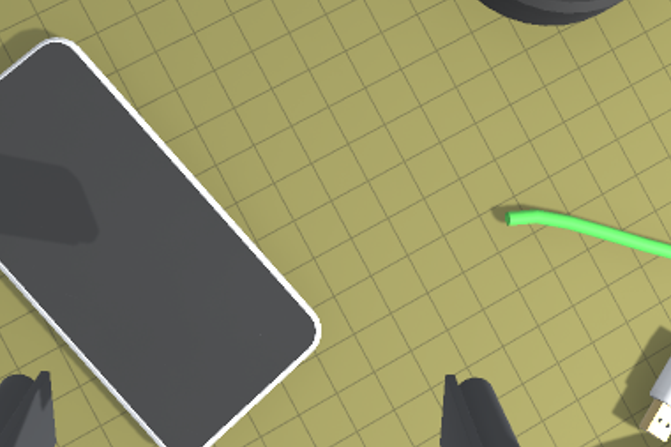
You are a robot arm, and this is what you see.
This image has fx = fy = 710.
Q1. If I want the fingers aimed exactly at the phone @ (117, 246), how do I shift them without going forward?
A) 5.0 cm left and 0.9 cm up
B) 5.0 cm right and 0.9 cm up
A1. A)

Q2. Report fingertip-to-surface at (664, 297) range.
A) 18.0 cm
B) 43.8 cm
C) 28.1 cm
A2. A)

Q3. Question for the scene: gripper goes 3.8 cm ahead in its facing direction — is the phone @ (117, 246) still beyond it?
A) No
B) Yes
A3. B)

